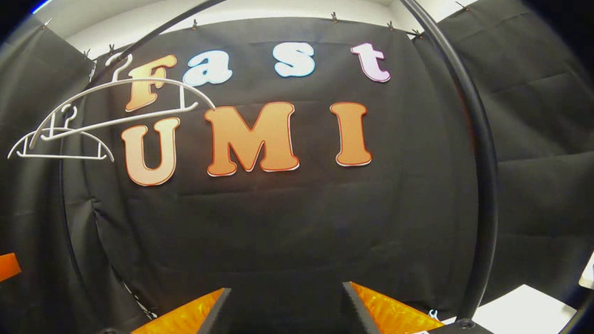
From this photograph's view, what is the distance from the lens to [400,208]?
948mm

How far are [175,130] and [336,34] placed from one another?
1010 millimetres

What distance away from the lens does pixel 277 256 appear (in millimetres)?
878

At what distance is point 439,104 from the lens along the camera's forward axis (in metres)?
1.066

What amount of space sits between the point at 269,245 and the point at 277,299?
0.328 metres

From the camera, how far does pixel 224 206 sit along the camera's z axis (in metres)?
0.851

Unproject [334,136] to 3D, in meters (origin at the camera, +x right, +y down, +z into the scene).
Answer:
(0.160, -0.150, 0.948)

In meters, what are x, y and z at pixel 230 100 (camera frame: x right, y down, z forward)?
(-0.279, -0.330, 0.912)

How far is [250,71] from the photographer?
0.948m

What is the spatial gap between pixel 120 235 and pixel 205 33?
4.095 feet

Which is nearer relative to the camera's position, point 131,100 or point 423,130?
point 131,100

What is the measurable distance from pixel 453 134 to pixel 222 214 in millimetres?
1211

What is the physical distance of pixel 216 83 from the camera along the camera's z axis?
0.924 metres

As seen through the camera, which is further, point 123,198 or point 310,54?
point 310,54

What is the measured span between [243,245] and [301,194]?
343 mm

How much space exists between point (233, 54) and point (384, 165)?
3.037 feet

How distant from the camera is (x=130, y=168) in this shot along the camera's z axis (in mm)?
802

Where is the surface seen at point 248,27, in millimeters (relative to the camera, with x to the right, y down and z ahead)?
(-235, -873, 989)

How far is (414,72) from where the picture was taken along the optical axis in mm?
1090

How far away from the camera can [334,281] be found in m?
0.901
